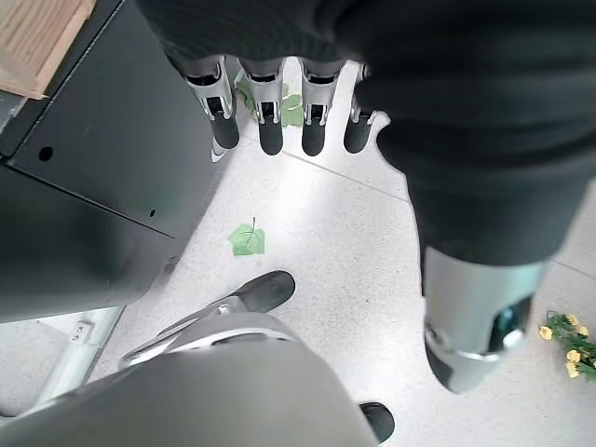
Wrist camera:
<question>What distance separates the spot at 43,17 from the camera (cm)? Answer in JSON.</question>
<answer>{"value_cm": 17.5}</answer>
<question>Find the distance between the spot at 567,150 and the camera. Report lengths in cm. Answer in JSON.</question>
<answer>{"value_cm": 4.8}</answer>
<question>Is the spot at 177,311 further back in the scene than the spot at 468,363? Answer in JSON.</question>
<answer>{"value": true}</answer>
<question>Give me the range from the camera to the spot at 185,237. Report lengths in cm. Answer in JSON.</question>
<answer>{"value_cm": 62.6}</answer>
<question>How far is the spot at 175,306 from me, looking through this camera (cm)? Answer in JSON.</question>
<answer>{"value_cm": 59.8}</answer>
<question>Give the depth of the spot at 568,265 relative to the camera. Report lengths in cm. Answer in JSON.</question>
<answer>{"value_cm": 67.5}</answer>
